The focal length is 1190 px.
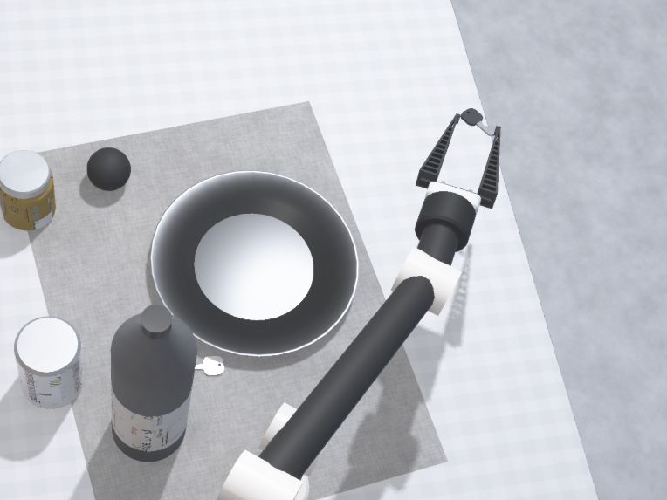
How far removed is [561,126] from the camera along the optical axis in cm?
263.3

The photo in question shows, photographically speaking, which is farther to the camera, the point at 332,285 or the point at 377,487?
the point at 332,285

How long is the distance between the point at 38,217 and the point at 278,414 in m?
0.46

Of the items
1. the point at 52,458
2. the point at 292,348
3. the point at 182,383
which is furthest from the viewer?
the point at 292,348

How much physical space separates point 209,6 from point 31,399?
652mm

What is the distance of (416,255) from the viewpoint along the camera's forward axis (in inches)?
51.39

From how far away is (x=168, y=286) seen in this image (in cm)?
148.7

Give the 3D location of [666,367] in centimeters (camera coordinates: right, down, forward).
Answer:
(67.0, 23.7, 238.9)

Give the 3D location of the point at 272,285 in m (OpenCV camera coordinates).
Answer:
(-0.078, 0.046, 1.525)

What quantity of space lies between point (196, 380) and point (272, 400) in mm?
96

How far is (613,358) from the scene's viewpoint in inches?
93.68

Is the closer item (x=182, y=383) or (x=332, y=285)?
(x=182, y=383)

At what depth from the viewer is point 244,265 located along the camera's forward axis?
1.53 meters

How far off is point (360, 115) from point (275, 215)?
212 millimetres

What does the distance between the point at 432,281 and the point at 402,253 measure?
29.0cm

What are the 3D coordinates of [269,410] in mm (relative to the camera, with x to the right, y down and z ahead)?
(-78, 196, 1449)

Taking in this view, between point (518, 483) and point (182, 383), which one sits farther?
point (518, 483)

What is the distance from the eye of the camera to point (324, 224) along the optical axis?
1.57 m

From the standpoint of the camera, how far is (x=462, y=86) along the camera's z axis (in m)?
1.73

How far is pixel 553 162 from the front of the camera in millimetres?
2583

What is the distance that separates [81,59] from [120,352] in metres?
0.60

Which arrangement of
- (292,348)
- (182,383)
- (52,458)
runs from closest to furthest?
1. (182,383)
2. (52,458)
3. (292,348)

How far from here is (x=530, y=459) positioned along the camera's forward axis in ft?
4.83
